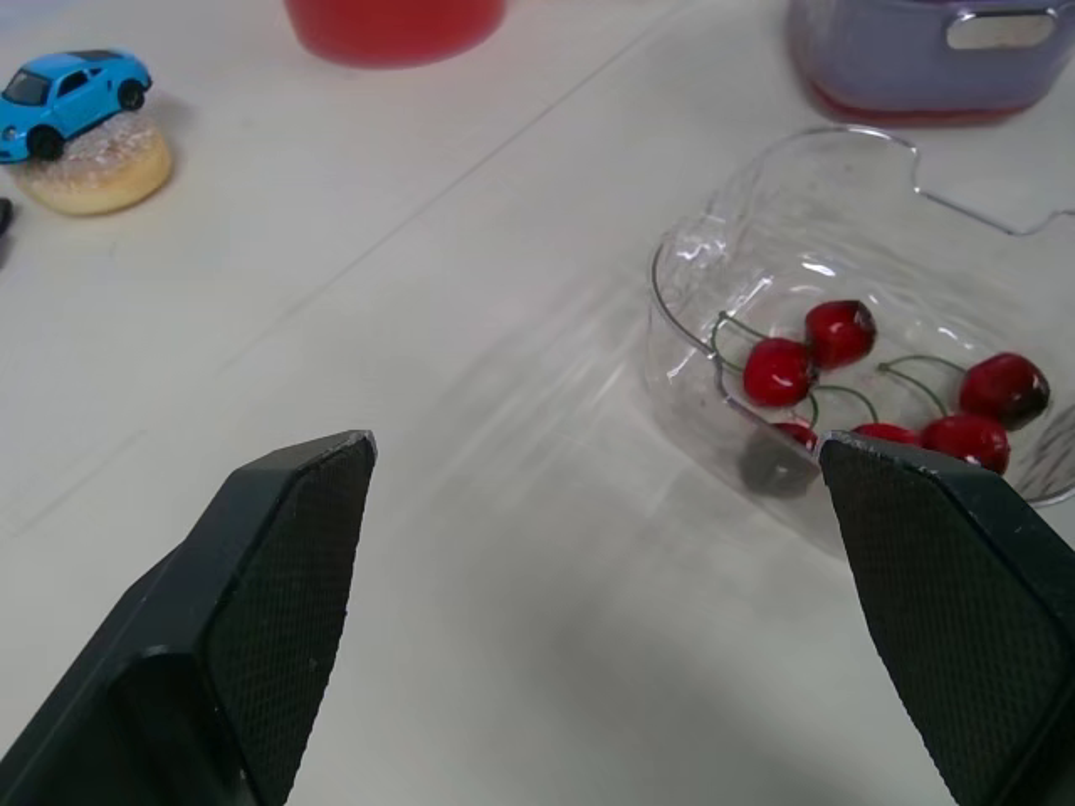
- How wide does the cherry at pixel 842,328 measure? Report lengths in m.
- 0.029 m
